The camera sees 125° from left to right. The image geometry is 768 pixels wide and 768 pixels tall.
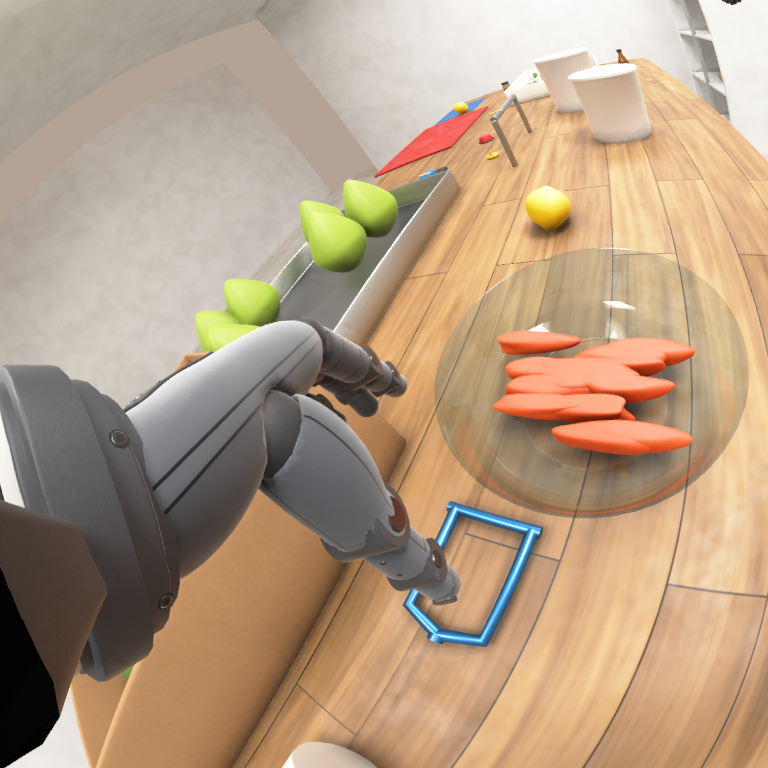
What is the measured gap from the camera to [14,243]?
2722mm

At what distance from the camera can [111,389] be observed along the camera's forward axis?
13.756 ft

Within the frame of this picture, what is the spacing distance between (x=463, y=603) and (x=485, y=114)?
2.353 metres

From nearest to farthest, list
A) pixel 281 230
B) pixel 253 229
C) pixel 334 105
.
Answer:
pixel 334 105
pixel 253 229
pixel 281 230

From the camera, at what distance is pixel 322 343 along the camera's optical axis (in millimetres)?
137

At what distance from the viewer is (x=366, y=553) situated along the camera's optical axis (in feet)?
0.337

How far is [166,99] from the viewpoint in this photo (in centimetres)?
395.5

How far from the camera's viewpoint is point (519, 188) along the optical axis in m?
0.816

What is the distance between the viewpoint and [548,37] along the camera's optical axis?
2.460 meters

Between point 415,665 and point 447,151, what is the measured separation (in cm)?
183.5

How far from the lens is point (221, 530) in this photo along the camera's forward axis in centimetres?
6.3

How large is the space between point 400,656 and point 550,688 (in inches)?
6.86

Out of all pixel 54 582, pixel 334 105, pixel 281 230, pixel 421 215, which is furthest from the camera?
pixel 281 230

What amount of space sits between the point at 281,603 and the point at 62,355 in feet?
18.330

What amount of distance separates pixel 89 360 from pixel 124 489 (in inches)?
227.93

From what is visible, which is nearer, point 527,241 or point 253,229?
point 527,241

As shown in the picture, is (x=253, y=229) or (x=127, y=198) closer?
(x=127, y=198)

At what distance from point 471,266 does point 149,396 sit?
72.6 cm

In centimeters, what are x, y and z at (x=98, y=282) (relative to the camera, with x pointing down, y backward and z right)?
(-151.5, -388.3, -426.2)

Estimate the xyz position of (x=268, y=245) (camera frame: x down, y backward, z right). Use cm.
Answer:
(-260.1, -601.7, -216.9)

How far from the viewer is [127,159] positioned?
12.463ft

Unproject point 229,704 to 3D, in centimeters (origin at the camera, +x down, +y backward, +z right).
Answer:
(42.0, -29.2, -20.3)

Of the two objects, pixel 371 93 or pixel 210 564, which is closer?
pixel 210 564
